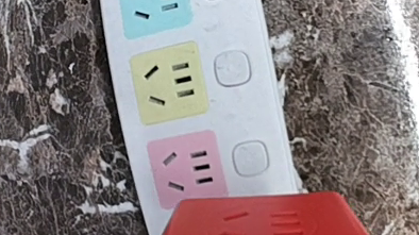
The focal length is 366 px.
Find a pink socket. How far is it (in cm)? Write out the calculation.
Location: (186, 168)
Endpoints: (153, 176), (220, 161)
Size in pixels = sqrt((220 - 153)**2 + (176 - 161)**2) = 69 px
Physical size ~ 3.4 cm
Distance = focal length * physical size / size in pixels = 366 * 3.4 / 69 = 18.0 cm
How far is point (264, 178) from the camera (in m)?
0.170
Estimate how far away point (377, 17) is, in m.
0.190
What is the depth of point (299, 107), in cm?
19.6
